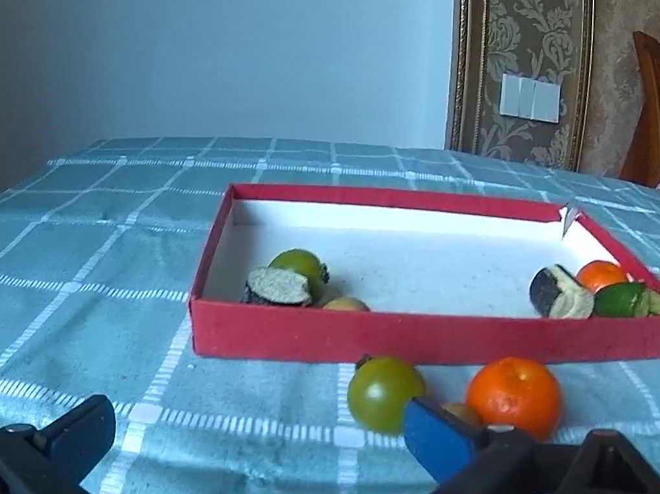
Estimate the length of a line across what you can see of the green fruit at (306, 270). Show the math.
Actual size: about 3.0 cm
Opposite edges: (280, 253), (325, 283)
Size in pixels = sqrt((325 - 280)^2 + (283 - 253)^2) = 54 px
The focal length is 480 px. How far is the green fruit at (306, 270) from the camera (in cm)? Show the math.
Depth = focal length * actual size / size in pixels = 480 * 3.0 / 54 = 26.7 cm
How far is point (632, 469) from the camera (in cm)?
6.8
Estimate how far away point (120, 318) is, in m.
0.273
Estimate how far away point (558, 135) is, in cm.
91.6
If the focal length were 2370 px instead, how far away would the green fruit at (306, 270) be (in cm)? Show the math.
Depth = focal length * actual size / size in pixels = 2370 * 3.0 / 54 = 131.7 cm
